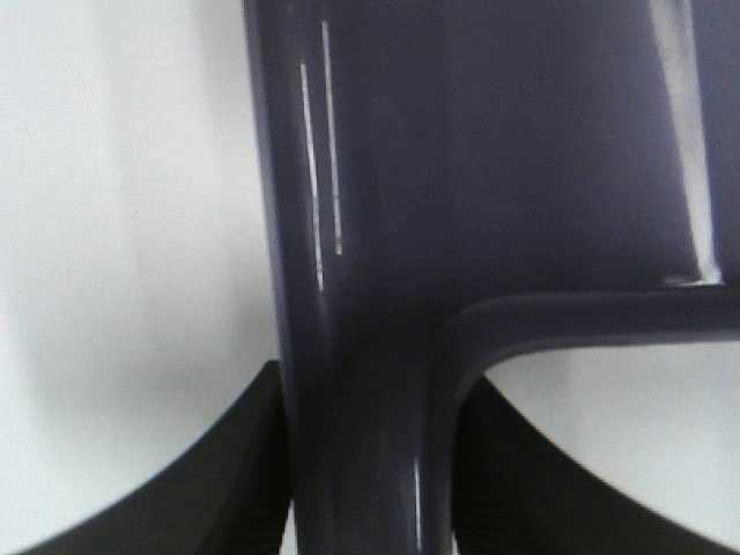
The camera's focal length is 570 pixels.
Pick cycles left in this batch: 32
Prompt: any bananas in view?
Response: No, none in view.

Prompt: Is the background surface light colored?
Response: Yes, the background is a pale whitish grey.

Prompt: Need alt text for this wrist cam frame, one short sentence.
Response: Close-up of a glossy dark object with a curved edge against a pale surface, with black gripper fingers at the bottom.

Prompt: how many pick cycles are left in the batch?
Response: 32 pick cycles

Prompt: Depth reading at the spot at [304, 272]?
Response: 131 millimeters

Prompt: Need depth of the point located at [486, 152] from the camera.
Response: 127 millimeters

